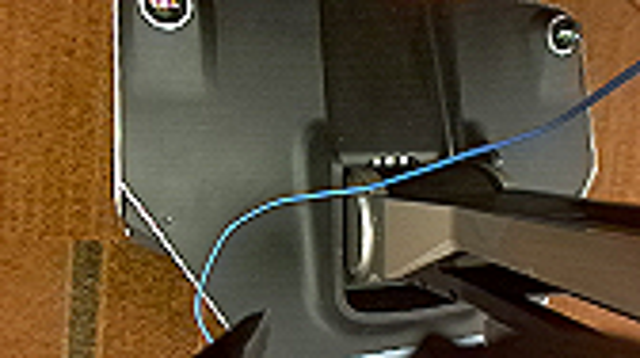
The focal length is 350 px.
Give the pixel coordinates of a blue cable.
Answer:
(382, 184)

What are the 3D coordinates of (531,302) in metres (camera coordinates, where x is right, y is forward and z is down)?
(0.130, 0.213, 0.076)

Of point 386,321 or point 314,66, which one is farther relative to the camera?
point 314,66

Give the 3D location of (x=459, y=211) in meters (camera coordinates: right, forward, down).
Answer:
(0.097, 0.240, 0.022)

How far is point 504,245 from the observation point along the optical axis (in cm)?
21.1

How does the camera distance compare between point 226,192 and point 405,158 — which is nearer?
point 226,192

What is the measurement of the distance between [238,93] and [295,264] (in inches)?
8.10

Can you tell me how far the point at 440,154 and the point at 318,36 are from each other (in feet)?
0.75

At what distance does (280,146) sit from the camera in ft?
1.31

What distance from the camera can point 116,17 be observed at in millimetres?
370

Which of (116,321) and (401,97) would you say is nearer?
(401,97)

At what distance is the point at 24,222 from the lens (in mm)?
597

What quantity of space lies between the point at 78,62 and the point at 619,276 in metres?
0.76

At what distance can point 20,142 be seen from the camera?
59.0 cm

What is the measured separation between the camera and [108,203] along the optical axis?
2.056 ft

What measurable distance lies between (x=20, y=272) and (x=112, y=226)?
162mm

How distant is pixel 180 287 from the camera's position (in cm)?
66.5

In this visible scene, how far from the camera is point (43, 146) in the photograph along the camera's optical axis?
0.60 m
